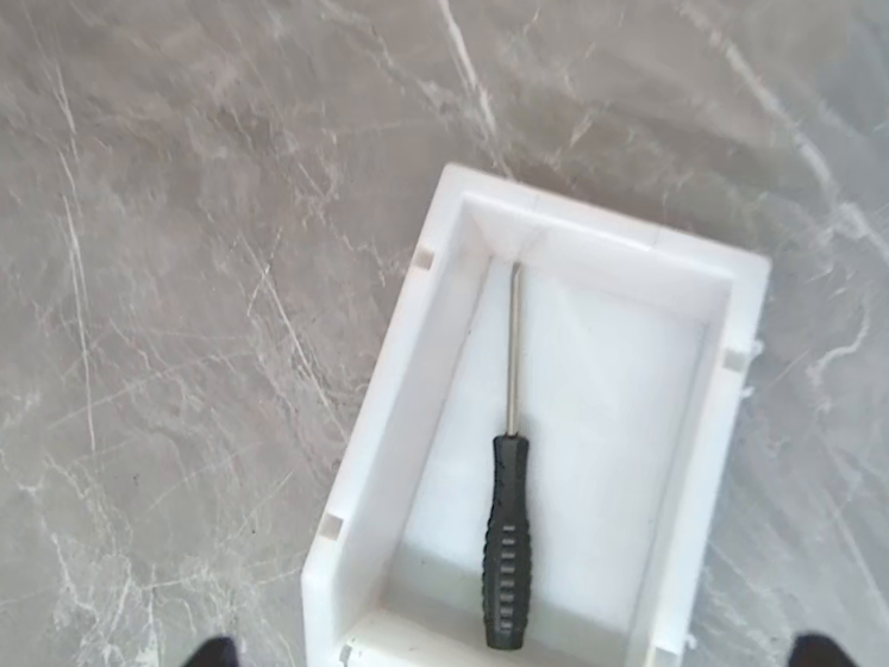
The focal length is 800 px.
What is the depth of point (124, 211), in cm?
40.1
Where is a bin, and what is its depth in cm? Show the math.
Location: (375, 443)
Opposite edges: (352, 434), (705, 543)
Apparent span = √((705 − 352)² + (543 − 434)²) = 369 px
True span ≈ 12.9 cm
Distance = focal length × true span / apparent span = 800 × 12.9 / 369 = 28.0 cm
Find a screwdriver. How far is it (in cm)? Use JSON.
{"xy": [506, 554], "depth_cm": 31.9}
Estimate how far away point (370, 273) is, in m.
0.377
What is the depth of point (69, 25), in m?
0.437
